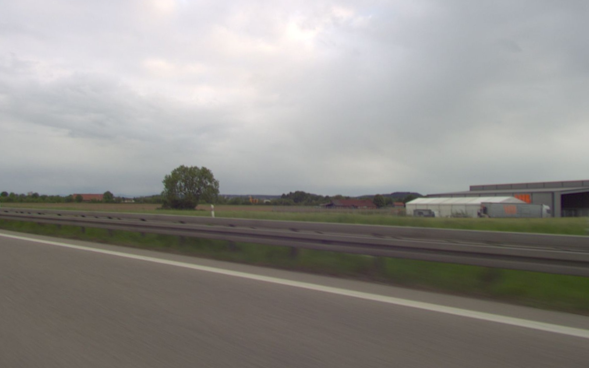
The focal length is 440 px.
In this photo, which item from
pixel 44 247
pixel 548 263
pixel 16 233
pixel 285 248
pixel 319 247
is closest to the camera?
pixel 548 263

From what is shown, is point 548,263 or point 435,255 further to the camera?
point 435,255

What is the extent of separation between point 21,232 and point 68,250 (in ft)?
24.4

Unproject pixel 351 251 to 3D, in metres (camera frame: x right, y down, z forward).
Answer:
(1.04, 1.20, 8.04)

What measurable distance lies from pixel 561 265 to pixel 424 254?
1896 mm

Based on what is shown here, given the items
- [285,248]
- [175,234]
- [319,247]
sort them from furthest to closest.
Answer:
[175,234] → [285,248] → [319,247]

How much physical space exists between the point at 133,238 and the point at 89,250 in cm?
205

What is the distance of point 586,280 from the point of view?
6266mm

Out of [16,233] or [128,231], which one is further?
[16,233]

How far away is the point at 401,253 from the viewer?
7411 mm

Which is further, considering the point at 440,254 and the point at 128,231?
the point at 128,231

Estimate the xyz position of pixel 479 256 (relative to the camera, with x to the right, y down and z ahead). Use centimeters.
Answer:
(276, 106, 664)

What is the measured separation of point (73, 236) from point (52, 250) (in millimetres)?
3585

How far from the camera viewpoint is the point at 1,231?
18.6 metres

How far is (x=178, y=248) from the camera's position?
1150 centimetres

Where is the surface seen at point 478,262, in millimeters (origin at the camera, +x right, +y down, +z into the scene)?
(2739, 1138, 6621)

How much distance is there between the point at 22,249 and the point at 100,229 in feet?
8.10

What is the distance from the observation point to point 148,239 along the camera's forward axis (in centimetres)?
1283

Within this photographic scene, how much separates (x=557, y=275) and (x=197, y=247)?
7.88 metres

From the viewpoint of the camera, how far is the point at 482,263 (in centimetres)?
661

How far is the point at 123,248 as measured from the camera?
12152mm

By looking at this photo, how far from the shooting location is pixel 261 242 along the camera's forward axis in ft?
31.0

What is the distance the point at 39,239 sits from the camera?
49.0 ft
